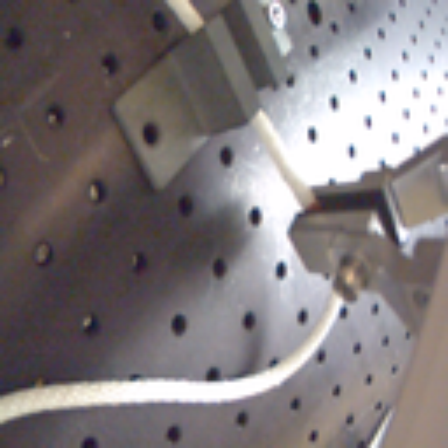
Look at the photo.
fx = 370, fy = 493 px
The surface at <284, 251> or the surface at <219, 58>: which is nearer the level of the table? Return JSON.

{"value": "surface at <284, 251>"}

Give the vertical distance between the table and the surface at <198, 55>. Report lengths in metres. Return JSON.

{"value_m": 0.019}

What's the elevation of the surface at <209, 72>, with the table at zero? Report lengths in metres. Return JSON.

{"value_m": 0.020}

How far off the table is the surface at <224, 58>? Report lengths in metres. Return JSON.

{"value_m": 0.028}

